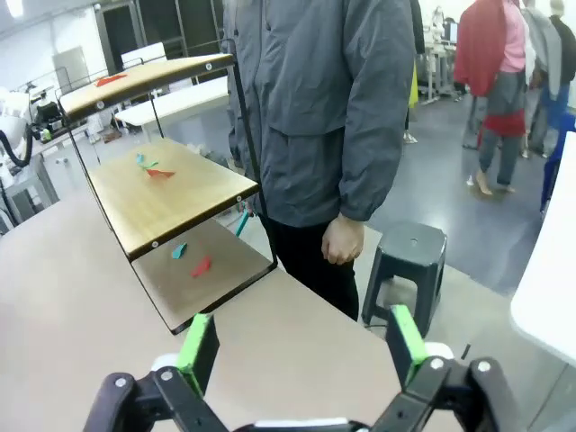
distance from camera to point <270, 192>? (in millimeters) About 700 mm
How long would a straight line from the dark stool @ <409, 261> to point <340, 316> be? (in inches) About 30.9 in
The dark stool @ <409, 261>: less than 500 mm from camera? No
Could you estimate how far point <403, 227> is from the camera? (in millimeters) About 1294 mm
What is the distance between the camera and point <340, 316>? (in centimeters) About 45.0 cm
